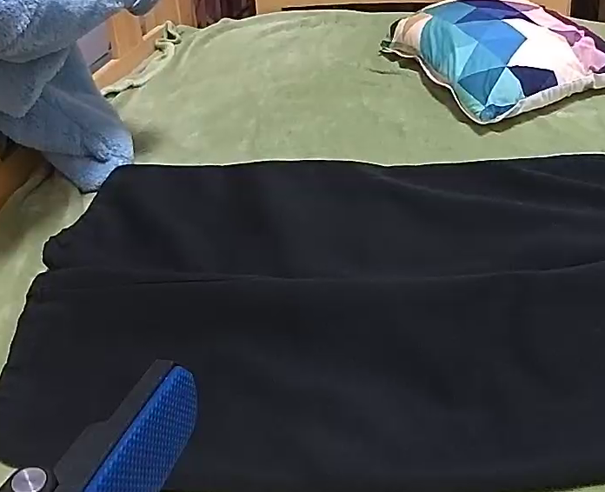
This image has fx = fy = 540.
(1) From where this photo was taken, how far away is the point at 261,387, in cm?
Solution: 38.7 cm
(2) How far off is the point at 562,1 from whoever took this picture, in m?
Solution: 0.977 m
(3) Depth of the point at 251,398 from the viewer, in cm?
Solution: 38.1 cm
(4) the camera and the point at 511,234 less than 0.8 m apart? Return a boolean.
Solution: true
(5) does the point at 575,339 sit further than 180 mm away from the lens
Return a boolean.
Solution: true
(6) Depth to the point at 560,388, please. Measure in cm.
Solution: 34.5 cm
